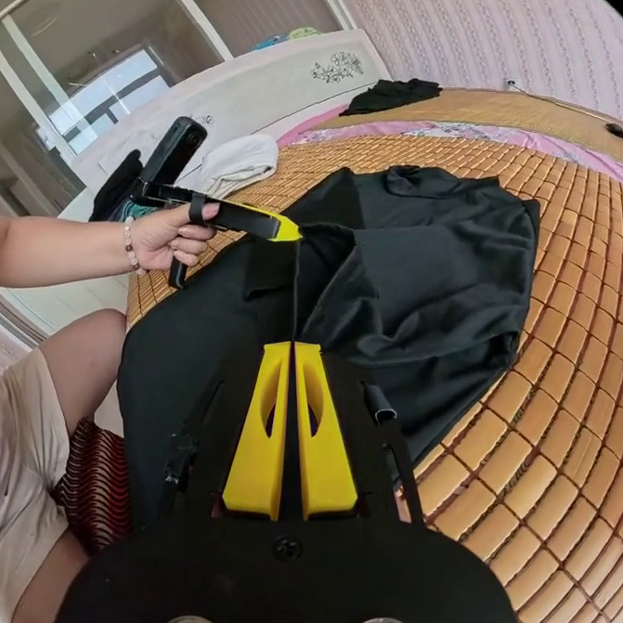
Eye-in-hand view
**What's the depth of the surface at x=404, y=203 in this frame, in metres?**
0.339 metres.

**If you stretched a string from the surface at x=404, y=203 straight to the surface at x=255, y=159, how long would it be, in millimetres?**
526 millimetres.

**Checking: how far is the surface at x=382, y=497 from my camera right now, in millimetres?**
54 millimetres.

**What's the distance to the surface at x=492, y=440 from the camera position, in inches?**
5.0 inches.

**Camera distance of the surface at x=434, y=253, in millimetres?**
245 millimetres.

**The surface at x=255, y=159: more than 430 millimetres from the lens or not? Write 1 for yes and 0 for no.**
1

